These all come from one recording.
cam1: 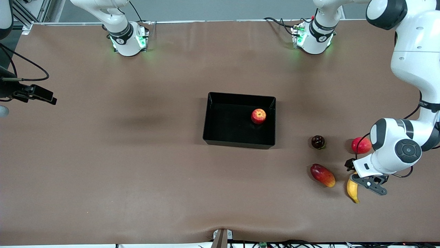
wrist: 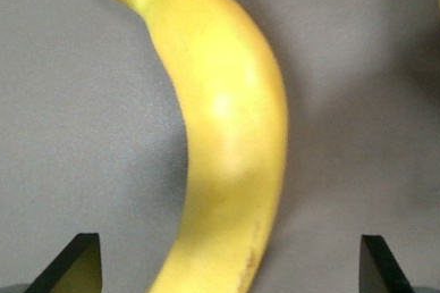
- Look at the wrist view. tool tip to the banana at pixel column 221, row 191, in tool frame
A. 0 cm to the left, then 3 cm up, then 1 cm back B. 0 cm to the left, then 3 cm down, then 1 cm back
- A. 0 cm to the left, then 3 cm up, then 1 cm back
